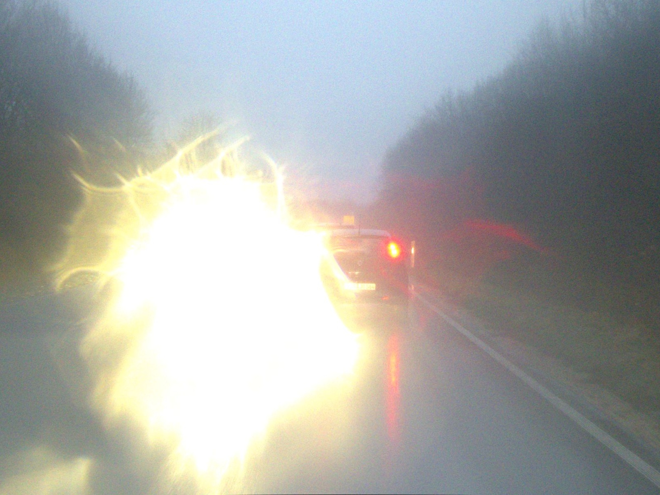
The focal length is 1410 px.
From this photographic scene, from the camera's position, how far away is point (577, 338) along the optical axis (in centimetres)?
1788

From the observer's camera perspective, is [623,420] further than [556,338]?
No

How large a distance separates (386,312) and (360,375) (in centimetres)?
109

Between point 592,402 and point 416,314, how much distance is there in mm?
10030

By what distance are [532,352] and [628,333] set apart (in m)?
3.99

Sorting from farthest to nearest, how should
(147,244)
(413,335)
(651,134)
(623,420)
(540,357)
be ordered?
(147,244)
(651,134)
(413,335)
(540,357)
(623,420)

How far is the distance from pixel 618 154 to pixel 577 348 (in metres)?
18.6

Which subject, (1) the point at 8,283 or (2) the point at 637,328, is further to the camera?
(1) the point at 8,283

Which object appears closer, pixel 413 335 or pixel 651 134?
pixel 413 335

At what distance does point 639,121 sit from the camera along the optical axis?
34.6 m

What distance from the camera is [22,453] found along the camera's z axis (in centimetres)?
948

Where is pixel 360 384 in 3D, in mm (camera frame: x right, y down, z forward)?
(485, 2179, 22708)

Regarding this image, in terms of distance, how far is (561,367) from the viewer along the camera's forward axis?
15944 mm

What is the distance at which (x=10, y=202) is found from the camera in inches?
1713

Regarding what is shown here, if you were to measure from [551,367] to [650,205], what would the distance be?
67.2 feet

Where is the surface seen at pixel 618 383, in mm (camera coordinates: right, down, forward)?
(2807, 1308, 13709)

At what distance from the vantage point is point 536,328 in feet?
69.9

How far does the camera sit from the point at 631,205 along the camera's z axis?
117 feet

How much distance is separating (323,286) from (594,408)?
10649 millimetres

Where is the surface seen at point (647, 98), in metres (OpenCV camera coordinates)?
(8.05, -3.75, 35.71)

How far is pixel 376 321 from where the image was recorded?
74.6ft

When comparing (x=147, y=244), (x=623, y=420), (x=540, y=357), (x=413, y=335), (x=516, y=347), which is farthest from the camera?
(x=147, y=244)

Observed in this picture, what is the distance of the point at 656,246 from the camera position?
1318 inches
